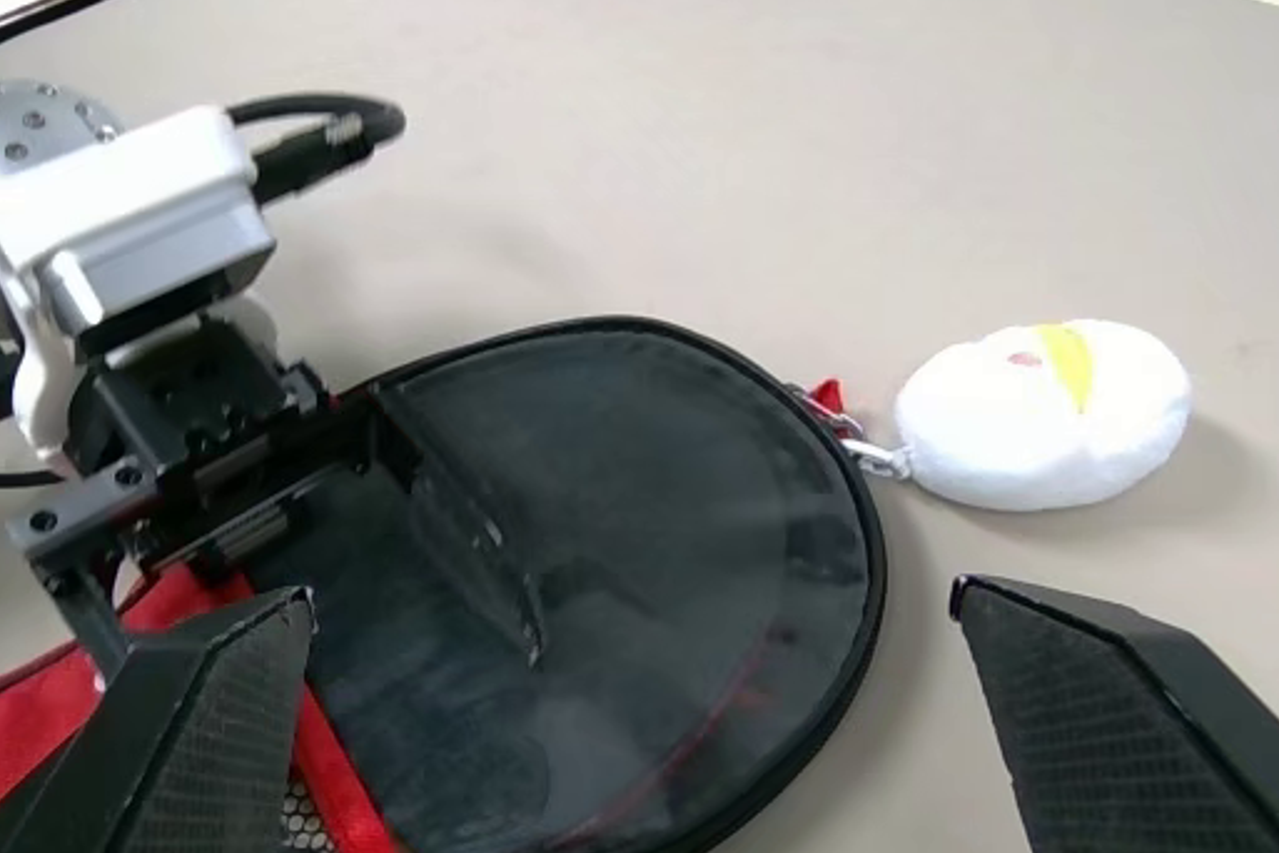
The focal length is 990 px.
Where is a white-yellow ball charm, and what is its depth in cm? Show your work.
Pixel: (1050, 410)
Endpoints: (1034, 327), (1054, 508)
Size in the image = √((1054 - 1034)² + (508 - 327)²) = 182 px
Real size ≈ 4.8 cm
Depth = focal length × real size / size in the image = 990 × 4.8 / 182 = 26.1 cm
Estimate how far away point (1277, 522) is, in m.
0.25
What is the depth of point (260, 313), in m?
0.24
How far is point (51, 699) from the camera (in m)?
0.24
